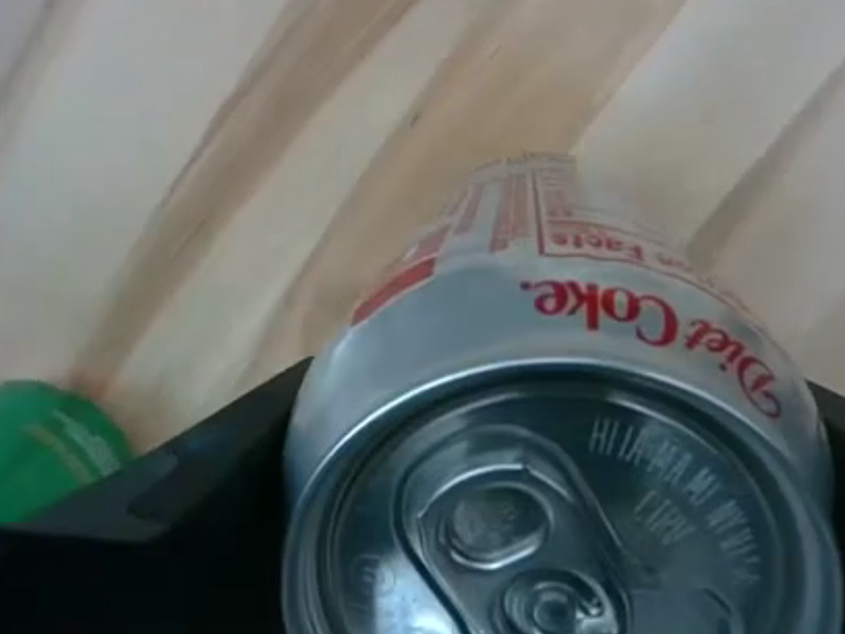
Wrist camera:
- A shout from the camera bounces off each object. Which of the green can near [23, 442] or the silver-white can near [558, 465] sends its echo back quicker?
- The silver-white can.
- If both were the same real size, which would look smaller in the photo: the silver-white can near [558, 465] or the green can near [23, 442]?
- The green can.
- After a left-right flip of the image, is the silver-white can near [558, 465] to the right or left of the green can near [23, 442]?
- Left.
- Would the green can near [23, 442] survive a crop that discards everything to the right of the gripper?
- Yes.
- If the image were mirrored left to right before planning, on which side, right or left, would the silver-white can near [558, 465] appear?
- Left.
